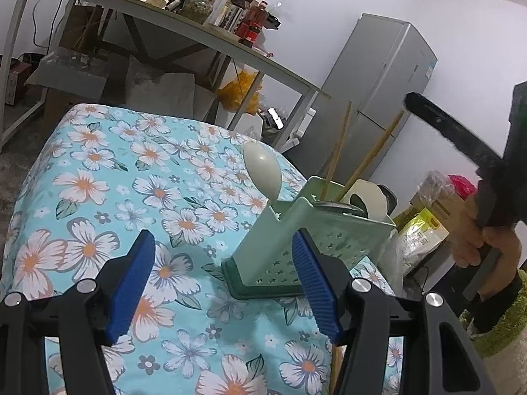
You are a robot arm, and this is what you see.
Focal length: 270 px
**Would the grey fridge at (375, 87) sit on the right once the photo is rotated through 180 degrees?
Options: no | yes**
no

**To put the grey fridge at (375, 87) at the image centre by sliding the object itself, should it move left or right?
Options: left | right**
left

